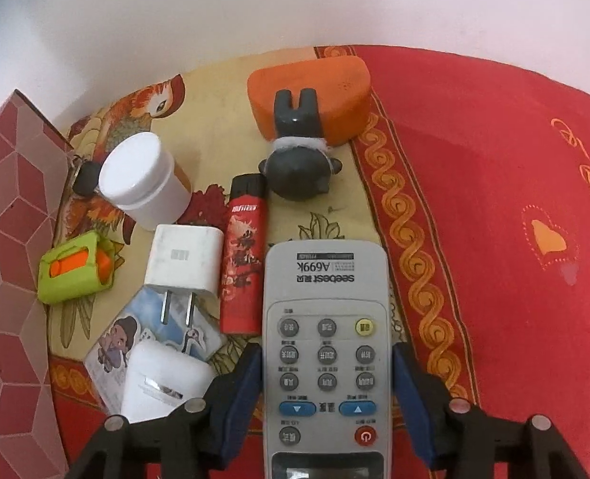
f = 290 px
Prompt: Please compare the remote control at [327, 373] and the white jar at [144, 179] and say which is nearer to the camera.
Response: The remote control

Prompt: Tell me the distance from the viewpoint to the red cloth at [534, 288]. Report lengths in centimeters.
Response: 11.4 cm

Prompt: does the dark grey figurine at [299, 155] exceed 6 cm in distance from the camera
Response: Yep

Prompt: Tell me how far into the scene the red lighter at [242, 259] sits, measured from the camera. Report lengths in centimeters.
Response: 13.4 cm

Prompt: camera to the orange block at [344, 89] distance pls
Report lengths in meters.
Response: 0.145 m

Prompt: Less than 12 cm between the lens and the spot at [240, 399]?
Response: Yep

